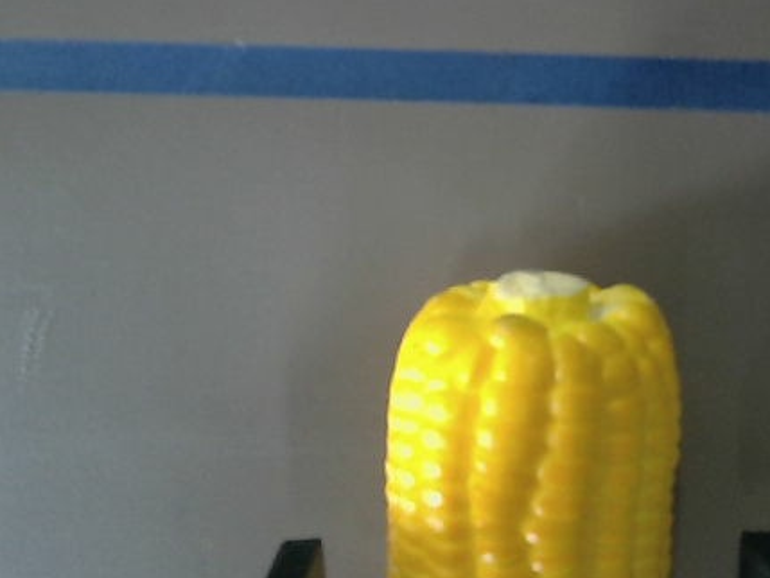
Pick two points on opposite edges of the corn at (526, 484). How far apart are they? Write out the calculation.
True size ≈ 4.6 cm
Opposite edges: (386, 484), (672, 484)
Size in the image = 672 - 386 = 286 px
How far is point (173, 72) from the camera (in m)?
0.161
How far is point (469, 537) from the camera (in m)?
0.126
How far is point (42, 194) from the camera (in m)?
0.165
